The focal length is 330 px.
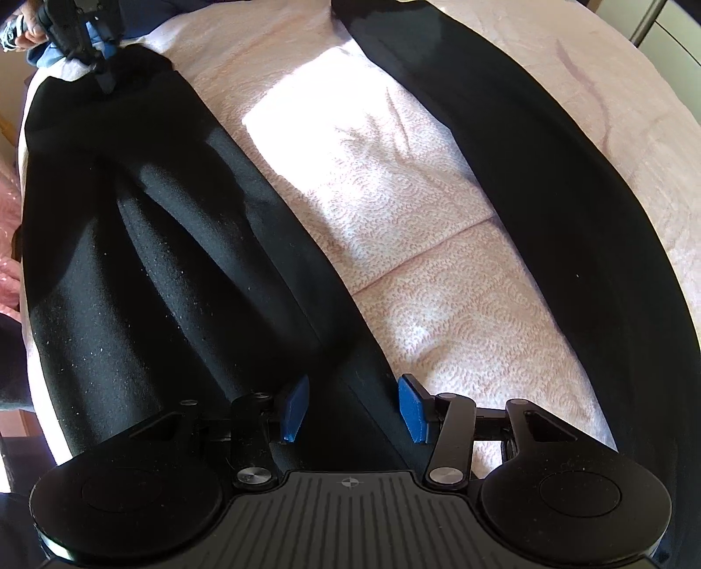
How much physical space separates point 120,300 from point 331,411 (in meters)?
0.122

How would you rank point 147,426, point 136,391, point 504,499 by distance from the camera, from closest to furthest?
point 504,499 < point 147,426 < point 136,391

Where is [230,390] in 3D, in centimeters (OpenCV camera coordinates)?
(-5.7, 4.0, 14.0)

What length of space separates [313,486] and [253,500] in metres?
0.012

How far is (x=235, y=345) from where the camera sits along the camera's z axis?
14.3 centimetres

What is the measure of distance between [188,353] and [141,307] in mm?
37

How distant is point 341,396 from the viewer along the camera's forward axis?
0.143 meters

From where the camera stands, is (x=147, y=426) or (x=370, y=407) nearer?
(x=147, y=426)

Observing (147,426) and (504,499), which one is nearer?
(504,499)

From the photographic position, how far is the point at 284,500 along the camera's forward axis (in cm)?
5.0

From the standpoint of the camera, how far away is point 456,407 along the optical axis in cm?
9.1

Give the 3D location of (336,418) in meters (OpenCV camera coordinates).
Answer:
(-0.008, 0.052, 0.140)

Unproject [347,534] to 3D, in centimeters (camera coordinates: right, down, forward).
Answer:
(-0.1, 3.7, 4.3)

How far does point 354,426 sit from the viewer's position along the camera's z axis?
5.53 inches

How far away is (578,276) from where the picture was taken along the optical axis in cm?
16.1

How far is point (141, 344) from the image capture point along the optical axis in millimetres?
136

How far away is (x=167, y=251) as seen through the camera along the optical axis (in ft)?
0.482

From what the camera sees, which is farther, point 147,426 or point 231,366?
point 231,366

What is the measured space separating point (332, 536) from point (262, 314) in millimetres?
117

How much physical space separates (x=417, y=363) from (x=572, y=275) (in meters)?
0.108

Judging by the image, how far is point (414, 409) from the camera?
109 mm

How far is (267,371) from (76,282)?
0.127 m

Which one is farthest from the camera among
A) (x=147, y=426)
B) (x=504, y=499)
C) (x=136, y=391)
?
(x=136, y=391)
